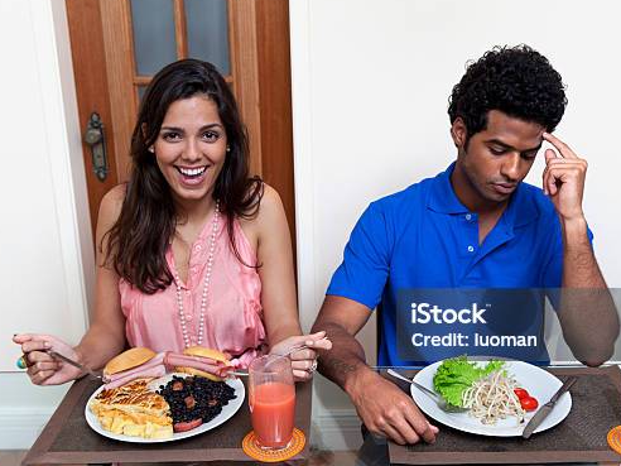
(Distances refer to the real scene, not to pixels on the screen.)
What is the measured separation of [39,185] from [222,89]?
0.97 m

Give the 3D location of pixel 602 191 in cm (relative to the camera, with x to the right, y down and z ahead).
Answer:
(92, -13, 218)

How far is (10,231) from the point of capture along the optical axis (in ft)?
7.60

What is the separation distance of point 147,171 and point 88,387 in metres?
0.58

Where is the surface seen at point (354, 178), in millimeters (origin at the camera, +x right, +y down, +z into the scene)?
(136, -169, 2177)

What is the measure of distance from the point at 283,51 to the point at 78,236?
897 mm

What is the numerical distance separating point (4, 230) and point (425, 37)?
4.86 feet

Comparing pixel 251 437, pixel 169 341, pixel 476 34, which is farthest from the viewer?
pixel 476 34

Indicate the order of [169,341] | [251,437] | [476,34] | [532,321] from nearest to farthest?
[251,437] < [532,321] < [169,341] < [476,34]

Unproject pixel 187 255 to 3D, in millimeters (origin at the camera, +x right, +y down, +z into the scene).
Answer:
(-294, 54, 1677)

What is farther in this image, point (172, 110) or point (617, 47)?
point (617, 47)

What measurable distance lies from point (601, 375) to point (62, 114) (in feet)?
5.67

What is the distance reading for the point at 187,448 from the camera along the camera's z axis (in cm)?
105

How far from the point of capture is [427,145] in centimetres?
213

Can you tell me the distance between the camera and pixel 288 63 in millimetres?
2247

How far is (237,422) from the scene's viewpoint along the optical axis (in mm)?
1118

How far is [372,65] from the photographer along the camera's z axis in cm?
208

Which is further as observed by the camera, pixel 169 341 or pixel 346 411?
pixel 169 341

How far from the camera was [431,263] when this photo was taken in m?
1.64

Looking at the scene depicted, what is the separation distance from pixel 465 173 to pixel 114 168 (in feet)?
4.24

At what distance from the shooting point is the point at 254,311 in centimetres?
166

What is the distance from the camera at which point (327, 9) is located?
2.04 metres

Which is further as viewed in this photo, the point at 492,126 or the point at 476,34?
the point at 476,34
